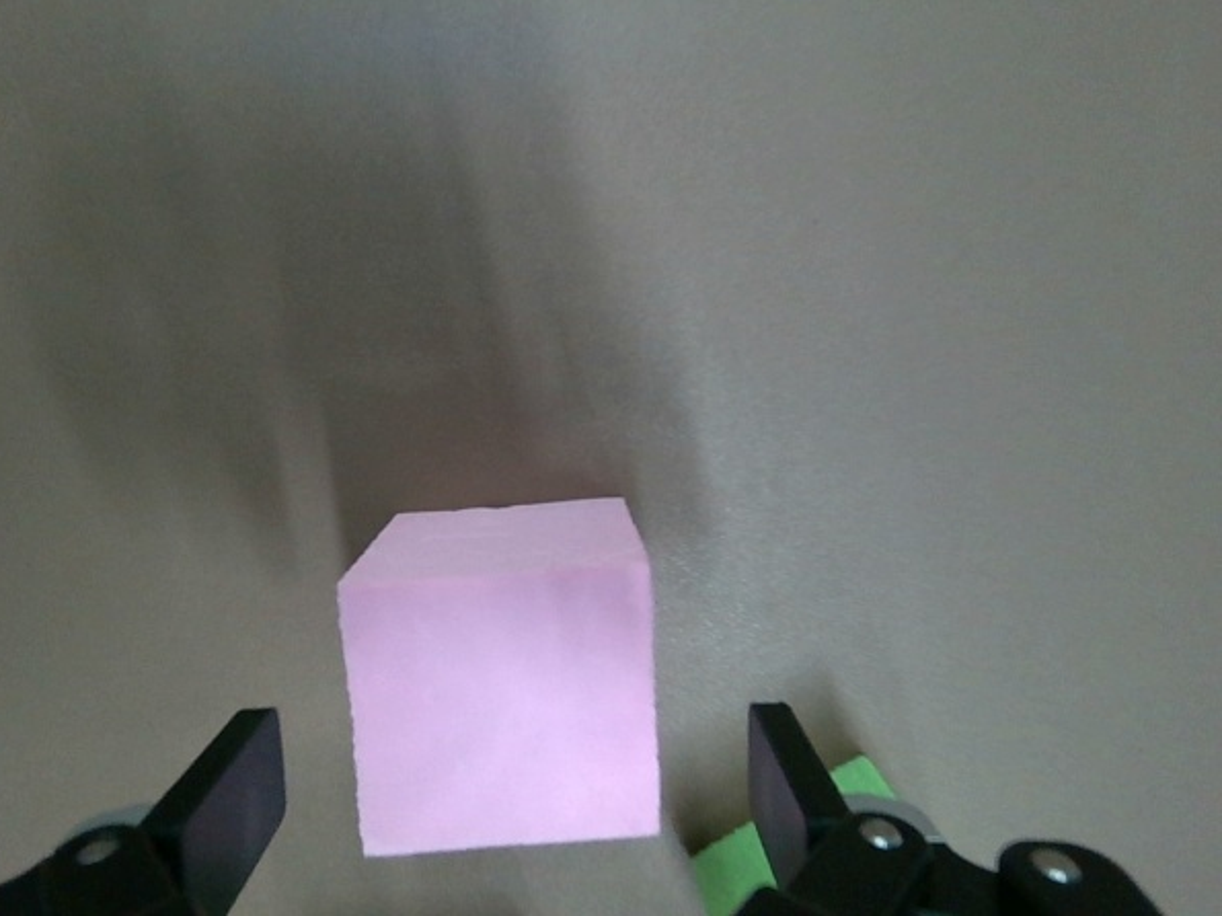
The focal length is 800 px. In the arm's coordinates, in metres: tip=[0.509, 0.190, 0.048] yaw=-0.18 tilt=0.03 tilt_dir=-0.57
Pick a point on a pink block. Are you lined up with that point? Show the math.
Pink block: at (493, 623)
Going straight down, the gripper lands at: (517, 715)
Error right in the picture ≈ -0.004 m
Error up in the picture ≈ 0.024 m
Picture right, in the arm's axes = (cos(yaw), sin(yaw)) = (cos(-0.18), sin(-0.18)) = (0.984, -0.179)
Picture up, in the arm's axes = (-sin(yaw), cos(yaw)) = (0.179, 0.984)
Move = error right × picture right + error up × picture up = -0.004 × (0.984, -0.179) + 0.024 × (0.179, 0.984) = (0.000, 0.024) m
Target = tip + move = (0.509, 0.190) + (0.000, 0.024) = (0.509, 0.214) m
Distance to move = √(0.000² + 0.024²) = 0.024 m
Lined up (within 0.02 m)? 0.024 ≥ 0.02, so no
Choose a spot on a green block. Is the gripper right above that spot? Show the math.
Green block: at (732, 869)
Going straight down, the gripper lands at: (517, 715)
Error right in the picture ≈ 0.055 m
Error up in the picture ≈ -0.070 m
Picture right, in the arm's axes = (cos(yaw), sin(yaw)) = (cos(-0.18), sin(-0.18)) = (0.984, -0.179)
Picture up, in the arm's axes = (-sin(yaw), cos(yaw)) = (0.179, 0.984)
Move = error right × picture right + error up × picture up = 0.055 × (0.984, -0.179) + (-0.070) × (0.179, 0.984) = (0.042, -0.079) m
Target = tip + move = (0.509, 0.190) + (0.042, -0.079) = (0.551, 0.111) m
Distance to move = √(0.042² + (-0.079)²) = 0.089 m
Lined up (within 0.02 m)? 0.089 ≥ 0.02, so no
